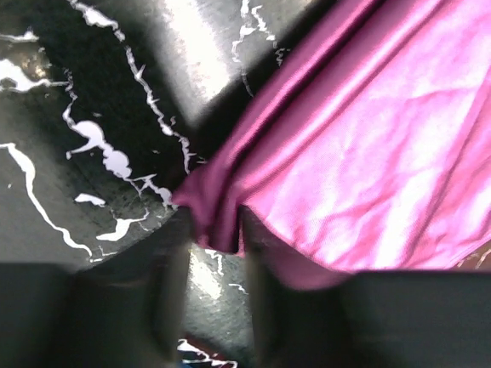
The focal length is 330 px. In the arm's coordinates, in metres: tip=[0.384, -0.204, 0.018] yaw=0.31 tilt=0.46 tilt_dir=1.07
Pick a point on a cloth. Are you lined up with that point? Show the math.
Cloth: at (357, 155)
Where the gripper would land: (215, 210)
Error right in the picture ≈ 0.075 m
Error up in the picture ≈ 0.014 m
Picture right, in the arm's axes = (cos(yaw), sin(yaw)) = (cos(0.31), sin(0.31)) = (0.952, 0.305)
Picture up, in the arm's axes = (-sin(yaw), cos(yaw)) = (-0.305, 0.952)
Move = error right × picture right + error up × picture up = 0.075 × (0.952, 0.305) + 0.014 × (-0.305, 0.952) = (0.067, 0.036) m
Goal = tip + move = (0.384, -0.204) + (0.067, 0.036) = (0.451, -0.168) m
Length of the move = √(0.067² + 0.036²) = 0.076 m
Lined up (within 0.02 m)? 0.076 ≥ 0.02, so no
